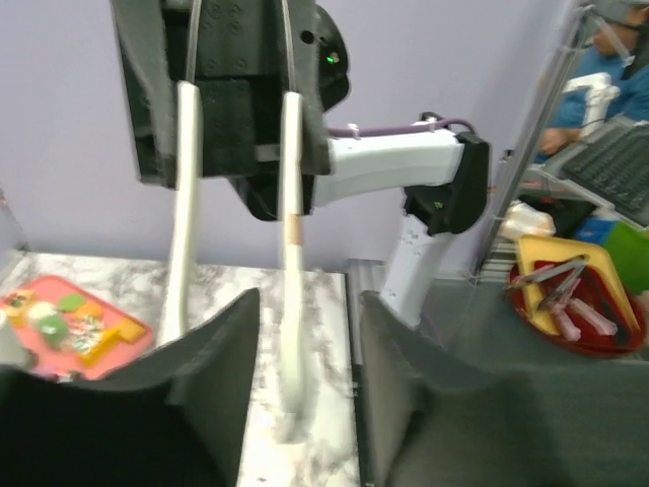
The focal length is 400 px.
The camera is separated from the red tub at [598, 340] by 80.8 cm.
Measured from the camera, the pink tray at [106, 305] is 77.6 cm away.
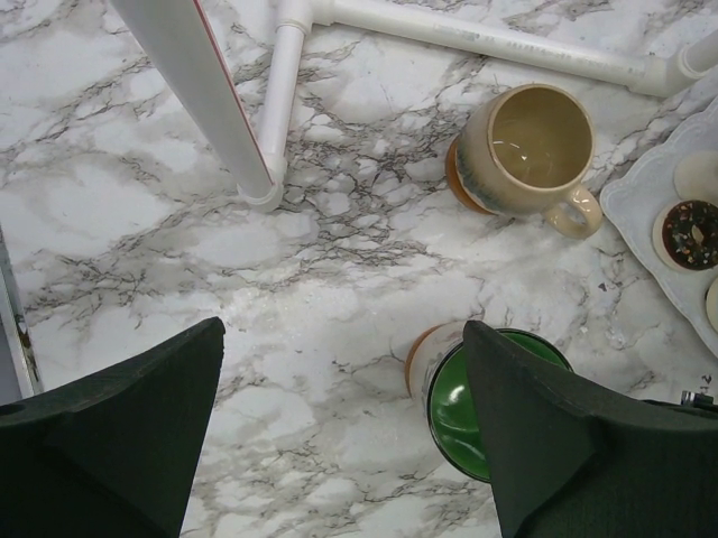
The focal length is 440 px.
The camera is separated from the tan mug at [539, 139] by 38.4 cm.
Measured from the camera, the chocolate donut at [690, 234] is 39.9 cm away.
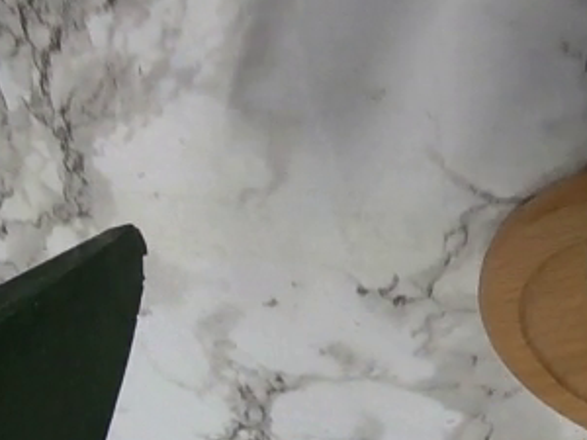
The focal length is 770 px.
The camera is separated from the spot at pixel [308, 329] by 22.5 cm.
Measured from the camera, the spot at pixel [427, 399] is 22.6 cm away.
